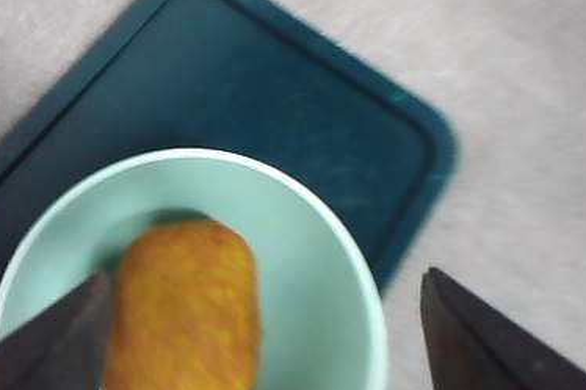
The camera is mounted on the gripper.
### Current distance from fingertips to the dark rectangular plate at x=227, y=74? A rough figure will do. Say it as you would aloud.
Eight inches.

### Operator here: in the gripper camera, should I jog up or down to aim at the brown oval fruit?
Down.

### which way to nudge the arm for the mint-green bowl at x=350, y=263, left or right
Right.

